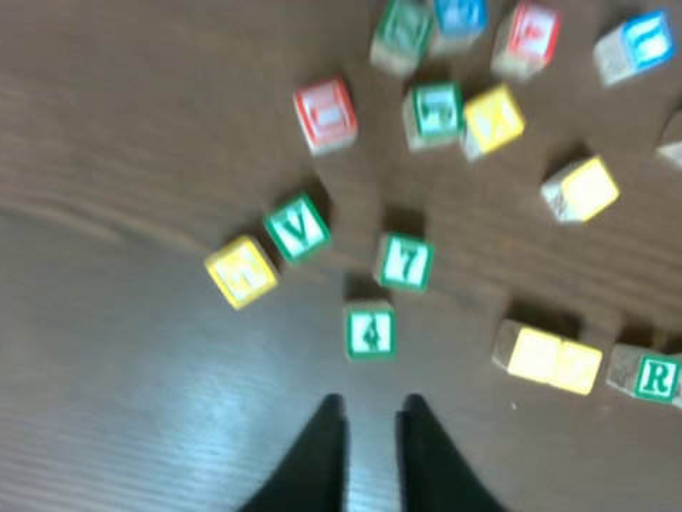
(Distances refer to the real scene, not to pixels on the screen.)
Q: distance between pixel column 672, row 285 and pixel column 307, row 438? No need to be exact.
approx. 35 centimeters

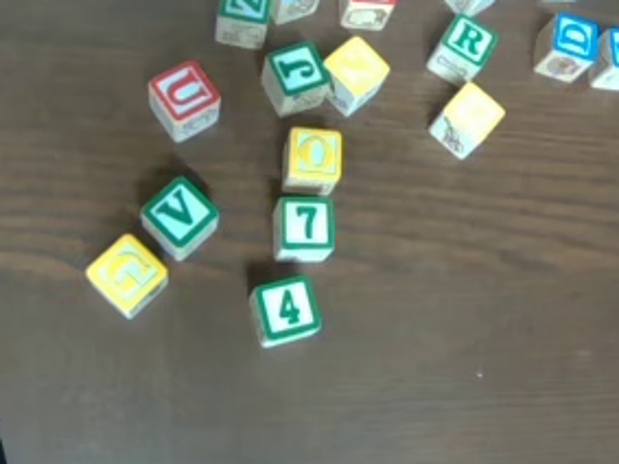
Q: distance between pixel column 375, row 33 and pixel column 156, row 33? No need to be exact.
approx. 14 centimeters

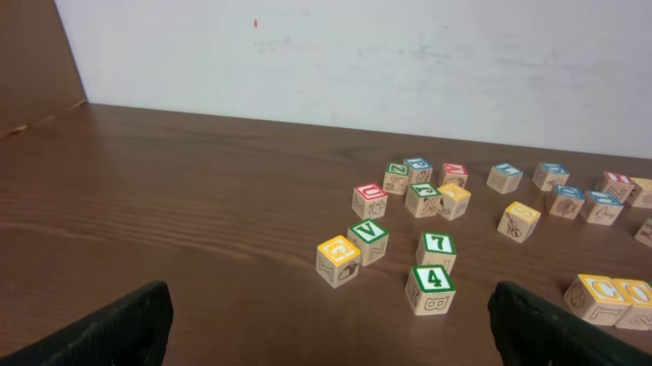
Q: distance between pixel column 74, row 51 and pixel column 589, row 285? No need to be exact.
approx. 83 centimeters

